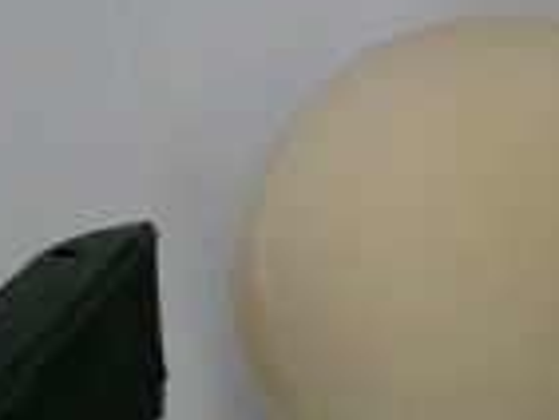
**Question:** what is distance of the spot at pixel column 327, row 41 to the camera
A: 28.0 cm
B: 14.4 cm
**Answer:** B

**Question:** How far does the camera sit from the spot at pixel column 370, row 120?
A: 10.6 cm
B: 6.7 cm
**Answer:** A

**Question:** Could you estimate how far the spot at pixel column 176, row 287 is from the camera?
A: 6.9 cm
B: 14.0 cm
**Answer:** B

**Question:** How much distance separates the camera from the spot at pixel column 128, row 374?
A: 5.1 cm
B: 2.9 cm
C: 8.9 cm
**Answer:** C

